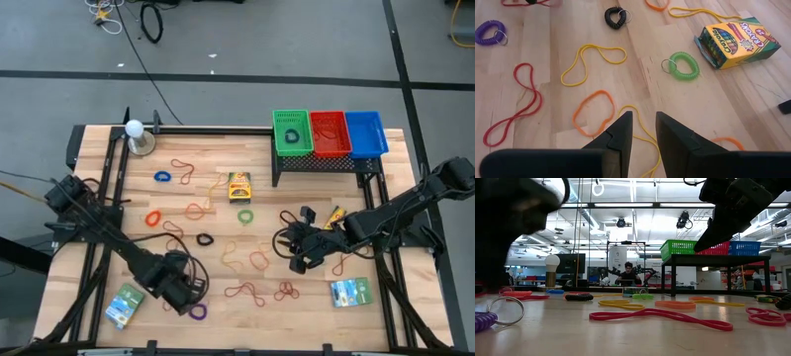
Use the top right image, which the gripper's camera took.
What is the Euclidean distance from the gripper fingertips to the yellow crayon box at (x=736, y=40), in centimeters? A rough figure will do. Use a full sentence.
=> The yellow crayon box at (x=736, y=40) is located 23 centimeters from the end effector's fingertips.
